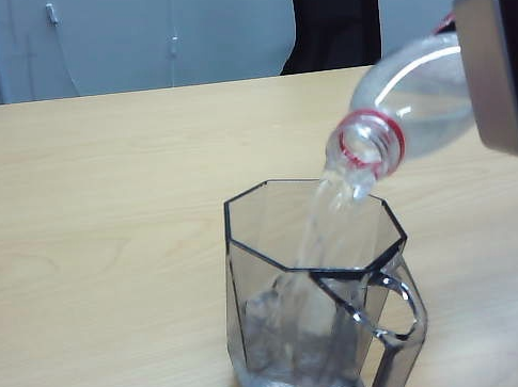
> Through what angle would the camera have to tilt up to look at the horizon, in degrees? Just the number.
28
